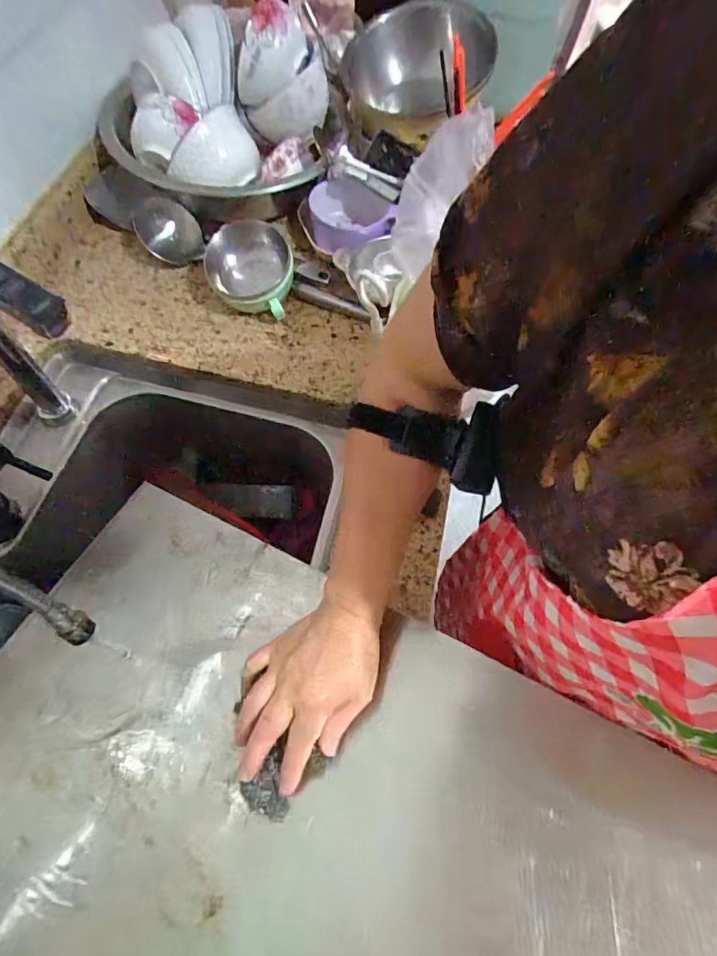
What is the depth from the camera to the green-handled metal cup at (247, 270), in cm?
62.3
